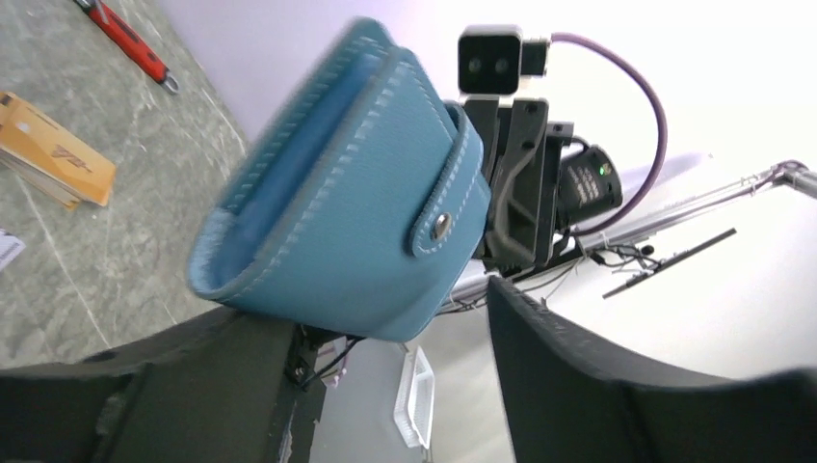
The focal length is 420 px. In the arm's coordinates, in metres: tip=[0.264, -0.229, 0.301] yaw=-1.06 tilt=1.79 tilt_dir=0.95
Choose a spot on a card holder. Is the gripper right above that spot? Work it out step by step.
Card holder: pixel (313, 272)
Going straight down, the gripper lands: left of the picture
Offset right in the picture ≈ -0.032 m (as if seen from straight overhead; perspective puts the point's pixel right of the landing spot)
Offset up in the picture ≈ -0.045 m
Picture right, in the arm's axes = (cos(yaw), sin(yaw)) = (cos(-1.06), sin(-1.06)) = (0.489, -0.872)
Picture up, in the arm's axes = (-sin(yaw), cos(yaw)) = (0.872, 0.489)
Move = offset right × picture right + offset up × picture up = -0.032 × (0.489, -0.872) + (-0.045) × (0.872, 0.489) = (-0.055, 0.006) m
New position = tip + move = (0.264, -0.229) + (-0.055, 0.006) = (0.209, -0.223) m
Distance to move = √((-0.055)² + 0.006²) = 0.055 m
Lined up (within 0.02 m)? 0.055 ≥ 0.02, so no
